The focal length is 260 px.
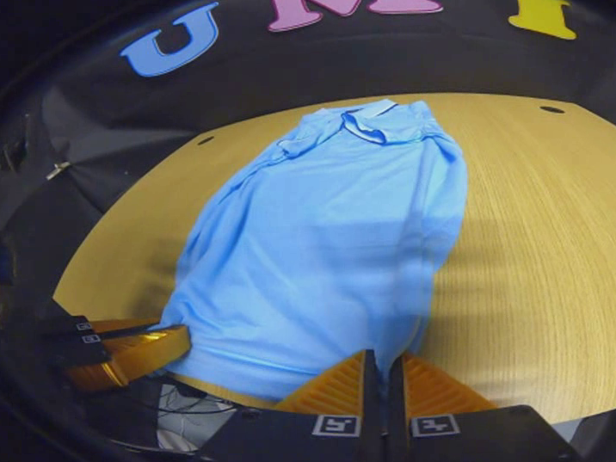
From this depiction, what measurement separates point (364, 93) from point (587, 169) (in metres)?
0.591

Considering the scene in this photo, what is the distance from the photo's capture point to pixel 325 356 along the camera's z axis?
6.07 inches

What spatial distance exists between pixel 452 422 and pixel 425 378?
0.142 feet

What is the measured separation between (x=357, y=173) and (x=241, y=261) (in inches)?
6.85

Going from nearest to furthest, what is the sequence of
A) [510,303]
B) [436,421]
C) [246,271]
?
[436,421] < [510,303] < [246,271]

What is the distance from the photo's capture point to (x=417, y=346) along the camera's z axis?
0.454 ft

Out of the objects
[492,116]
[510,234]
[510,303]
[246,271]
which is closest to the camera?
[510,303]

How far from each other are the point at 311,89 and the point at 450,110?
0.408 m

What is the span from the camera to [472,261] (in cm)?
16.5

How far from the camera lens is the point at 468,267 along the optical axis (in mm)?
164

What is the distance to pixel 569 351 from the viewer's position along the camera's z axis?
0.081 m

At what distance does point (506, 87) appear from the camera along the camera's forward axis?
0.420 m

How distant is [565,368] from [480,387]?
66 mm

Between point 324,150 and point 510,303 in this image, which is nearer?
point 510,303

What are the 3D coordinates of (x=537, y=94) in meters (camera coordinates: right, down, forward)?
(0.560, -0.480, 0.380)

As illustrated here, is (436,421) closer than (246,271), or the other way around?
(436,421)

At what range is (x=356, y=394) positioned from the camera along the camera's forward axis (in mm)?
85

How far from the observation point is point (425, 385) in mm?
85

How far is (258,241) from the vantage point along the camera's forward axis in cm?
26.0

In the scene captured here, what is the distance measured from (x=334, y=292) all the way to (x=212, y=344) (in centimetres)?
11.7

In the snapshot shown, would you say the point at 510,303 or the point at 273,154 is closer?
the point at 510,303

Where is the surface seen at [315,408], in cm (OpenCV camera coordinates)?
(-0.3, 7.5, 7.7)

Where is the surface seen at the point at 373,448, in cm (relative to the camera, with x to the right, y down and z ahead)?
(1.2, 7.0, 4.6)
